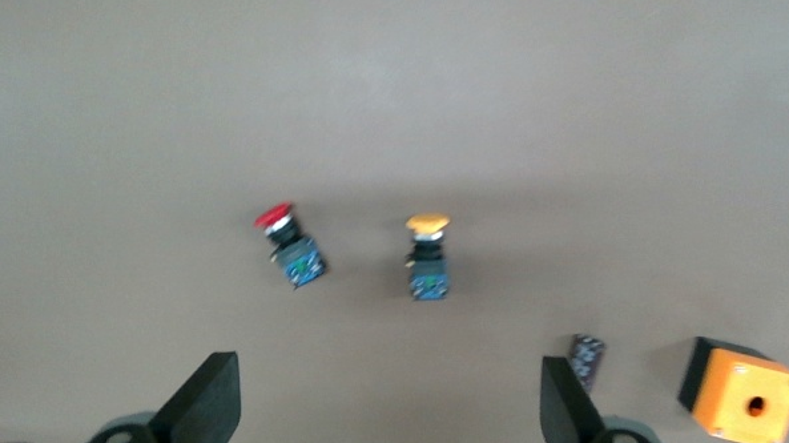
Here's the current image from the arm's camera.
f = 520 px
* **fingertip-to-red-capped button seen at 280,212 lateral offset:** left 12.9 centimetres
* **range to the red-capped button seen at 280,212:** 49.5 centimetres
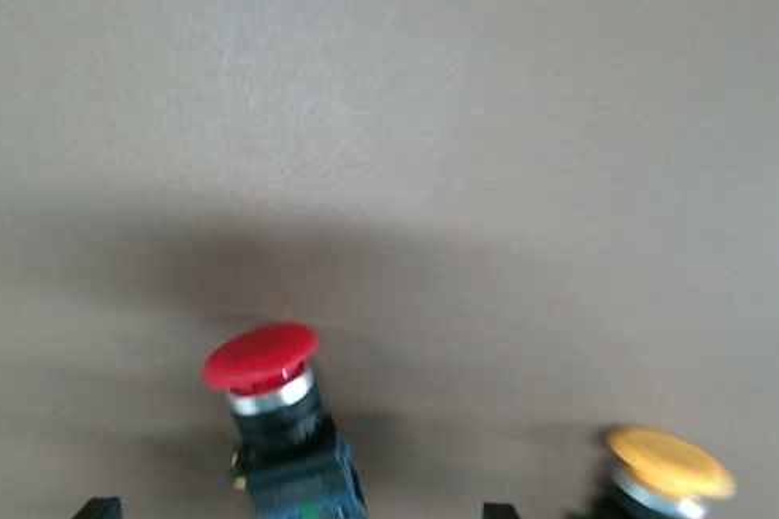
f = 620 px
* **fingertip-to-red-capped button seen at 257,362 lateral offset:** left 1.7 centimetres
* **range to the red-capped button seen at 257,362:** 19.5 centimetres
